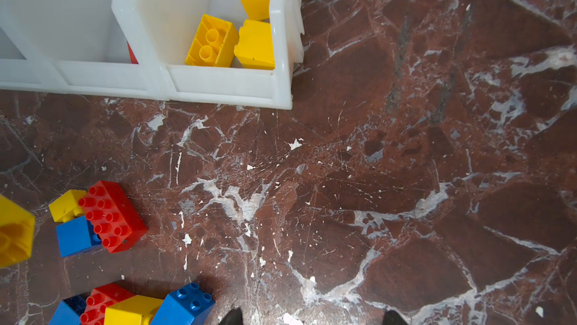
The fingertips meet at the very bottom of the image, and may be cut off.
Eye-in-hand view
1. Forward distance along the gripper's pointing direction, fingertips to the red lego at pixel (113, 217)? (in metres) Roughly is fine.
0.12 m more.
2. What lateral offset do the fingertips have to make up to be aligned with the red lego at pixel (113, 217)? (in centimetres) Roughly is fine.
That's 19 cm left.
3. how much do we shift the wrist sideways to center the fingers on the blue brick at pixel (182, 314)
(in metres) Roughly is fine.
Approximately 0.11 m left.
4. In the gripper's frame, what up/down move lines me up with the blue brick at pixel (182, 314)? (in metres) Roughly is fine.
The up/down offset of the blue brick at pixel (182, 314) from the tool axis, in the gripper frame, is 0.09 m down.
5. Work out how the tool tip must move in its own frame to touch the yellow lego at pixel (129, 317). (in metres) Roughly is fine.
You'd move 0.16 m left, 0.09 m down and 0.07 m forward.
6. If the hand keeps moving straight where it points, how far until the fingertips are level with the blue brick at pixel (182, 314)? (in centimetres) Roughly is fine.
Around 7 cm to go.
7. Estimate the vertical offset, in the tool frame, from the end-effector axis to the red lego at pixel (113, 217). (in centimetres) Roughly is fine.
The up/down offset of the red lego at pixel (113, 217) from the tool axis, in the gripper's frame, is 3 cm down.
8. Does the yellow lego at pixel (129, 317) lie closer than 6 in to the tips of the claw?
nope
